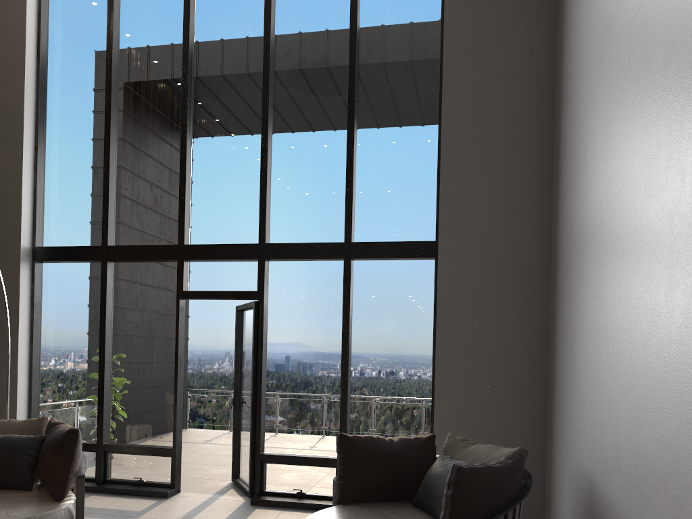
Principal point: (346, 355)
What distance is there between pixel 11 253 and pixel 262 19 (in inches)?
138

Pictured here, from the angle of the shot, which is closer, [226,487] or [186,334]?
[226,487]

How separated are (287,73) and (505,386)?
12.1ft

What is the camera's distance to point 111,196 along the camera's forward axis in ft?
20.2

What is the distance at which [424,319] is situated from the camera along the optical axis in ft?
18.2

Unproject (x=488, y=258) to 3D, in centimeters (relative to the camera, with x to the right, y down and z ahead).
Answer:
(124, -85, 517)

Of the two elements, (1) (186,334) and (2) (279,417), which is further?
(1) (186,334)

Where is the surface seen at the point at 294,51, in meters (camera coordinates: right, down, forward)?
(-0.50, -2.99, 5.82)

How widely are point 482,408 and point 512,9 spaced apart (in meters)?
3.48

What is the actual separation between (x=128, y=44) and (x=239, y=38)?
4.07ft

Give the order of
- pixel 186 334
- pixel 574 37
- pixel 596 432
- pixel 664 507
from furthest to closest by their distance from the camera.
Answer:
1. pixel 186 334
2. pixel 574 37
3. pixel 596 432
4. pixel 664 507

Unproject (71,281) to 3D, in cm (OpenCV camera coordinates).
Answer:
(-293, -79, 631)

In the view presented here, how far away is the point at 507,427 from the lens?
16.8ft

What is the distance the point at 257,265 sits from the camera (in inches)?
232

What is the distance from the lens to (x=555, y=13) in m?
5.07

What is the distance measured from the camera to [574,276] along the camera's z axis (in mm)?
3916

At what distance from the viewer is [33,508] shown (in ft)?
12.7

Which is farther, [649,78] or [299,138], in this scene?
[299,138]

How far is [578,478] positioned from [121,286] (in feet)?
15.7

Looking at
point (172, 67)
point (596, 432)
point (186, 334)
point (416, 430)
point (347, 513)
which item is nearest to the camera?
point (596, 432)

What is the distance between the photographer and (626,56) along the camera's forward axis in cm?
270

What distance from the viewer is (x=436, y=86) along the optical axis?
554cm

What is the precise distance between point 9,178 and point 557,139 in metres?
5.40
